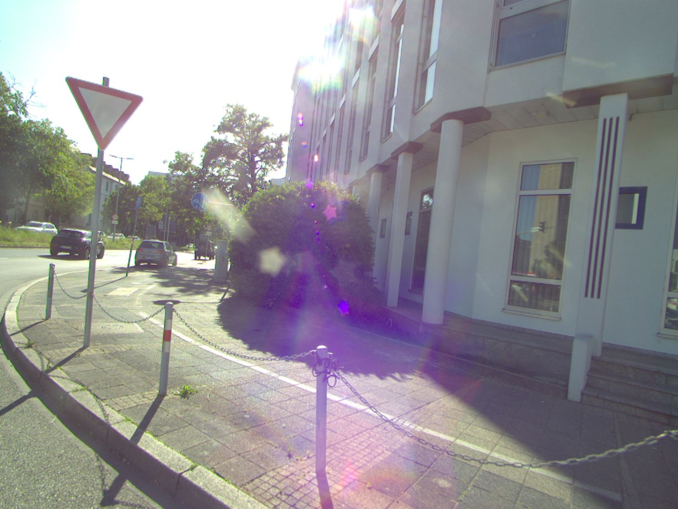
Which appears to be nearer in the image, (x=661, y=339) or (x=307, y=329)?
(x=661, y=339)

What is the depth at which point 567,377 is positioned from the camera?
588 cm

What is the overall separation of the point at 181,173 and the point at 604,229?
2764 cm

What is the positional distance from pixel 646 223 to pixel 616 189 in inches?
54.5

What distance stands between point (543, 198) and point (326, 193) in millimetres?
4675

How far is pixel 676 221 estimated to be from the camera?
653cm

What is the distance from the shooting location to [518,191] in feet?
26.3

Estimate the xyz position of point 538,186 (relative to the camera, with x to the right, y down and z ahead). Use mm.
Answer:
(3674, -1205, 7935)

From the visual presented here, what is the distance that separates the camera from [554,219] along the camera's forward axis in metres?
7.72

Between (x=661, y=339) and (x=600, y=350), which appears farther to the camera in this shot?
(x=661, y=339)

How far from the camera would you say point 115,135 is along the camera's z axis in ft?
16.4

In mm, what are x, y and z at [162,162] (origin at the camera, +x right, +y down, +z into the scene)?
(-11915, -5935, 27751)

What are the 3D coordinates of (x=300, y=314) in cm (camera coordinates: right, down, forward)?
(-90, 132, 953)

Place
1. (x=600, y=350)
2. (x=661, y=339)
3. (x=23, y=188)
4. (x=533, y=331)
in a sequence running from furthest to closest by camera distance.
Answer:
(x=23, y=188), (x=533, y=331), (x=661, y=339), (x=600, y=350)

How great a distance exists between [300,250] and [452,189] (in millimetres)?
3575

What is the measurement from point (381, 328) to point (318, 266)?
1.95 m

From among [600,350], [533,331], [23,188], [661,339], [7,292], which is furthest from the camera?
[23,188]

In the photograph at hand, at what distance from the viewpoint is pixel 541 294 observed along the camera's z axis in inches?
304

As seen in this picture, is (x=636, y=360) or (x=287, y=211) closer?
(x=636, y=360)

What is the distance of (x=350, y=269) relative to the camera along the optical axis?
9.61m

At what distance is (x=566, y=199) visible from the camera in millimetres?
7624

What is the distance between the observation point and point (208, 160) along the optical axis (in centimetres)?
2616

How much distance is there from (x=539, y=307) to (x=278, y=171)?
84.7 feet
